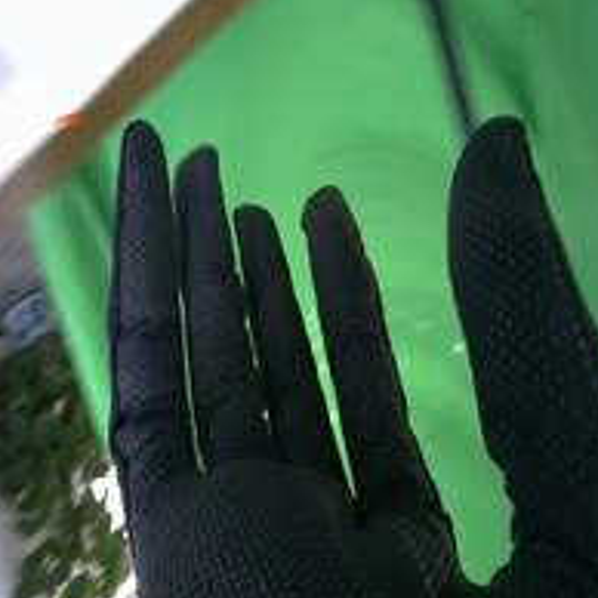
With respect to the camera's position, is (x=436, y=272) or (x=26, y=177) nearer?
(x=26, y=177)

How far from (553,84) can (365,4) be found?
618 mm

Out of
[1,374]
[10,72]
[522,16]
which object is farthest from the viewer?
[1,374]

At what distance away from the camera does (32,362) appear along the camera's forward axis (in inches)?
101.09

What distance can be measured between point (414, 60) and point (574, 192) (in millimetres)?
571

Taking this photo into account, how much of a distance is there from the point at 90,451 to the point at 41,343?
1.985 feet

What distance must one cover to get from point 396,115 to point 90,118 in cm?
95.7

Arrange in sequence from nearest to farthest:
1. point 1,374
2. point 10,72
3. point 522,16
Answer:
point 10,72 → point 522,16 → point 1,374

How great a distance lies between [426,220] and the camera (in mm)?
1119

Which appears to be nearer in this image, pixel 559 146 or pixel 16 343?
pixel 559 146

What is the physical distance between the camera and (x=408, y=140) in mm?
1101

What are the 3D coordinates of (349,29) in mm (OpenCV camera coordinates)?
(159, -476, 1079)

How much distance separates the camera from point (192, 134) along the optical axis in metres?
1.15

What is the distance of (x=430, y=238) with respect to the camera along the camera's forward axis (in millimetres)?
1123

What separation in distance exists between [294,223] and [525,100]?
0.77 metres

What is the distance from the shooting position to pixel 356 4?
107.4 cm

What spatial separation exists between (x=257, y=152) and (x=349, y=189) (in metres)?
0.31

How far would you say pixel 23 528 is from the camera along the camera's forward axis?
8.470ft

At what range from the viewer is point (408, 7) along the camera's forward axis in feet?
3.55

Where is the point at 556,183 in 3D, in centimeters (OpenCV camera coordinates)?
(82.7, -20.9, 111.1)

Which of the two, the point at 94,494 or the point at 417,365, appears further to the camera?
the point at 94,494

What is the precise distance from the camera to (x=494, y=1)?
1100 mm

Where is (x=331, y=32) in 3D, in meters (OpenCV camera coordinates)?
(0.102, -0.473, 1.083)
